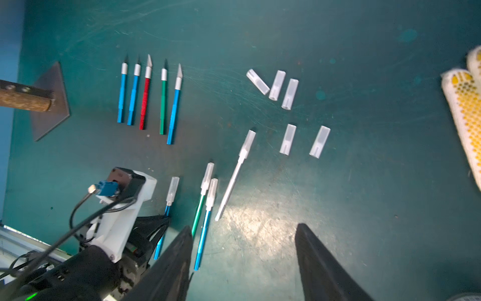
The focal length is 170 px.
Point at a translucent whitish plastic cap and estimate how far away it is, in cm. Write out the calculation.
Location: (174, 182)
Edges: (168, 205), (176, 177)
Size in pixels = √((176 - 168)² + (205 - 177)²) = 29 px
Real size ≈ 4.9 cm
Depth = focal length · real size / size in pixels = 170 · 4.9 / 29 = 28.7 cm
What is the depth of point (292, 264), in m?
0.24
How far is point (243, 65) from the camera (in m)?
0.27
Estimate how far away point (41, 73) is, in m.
0.44
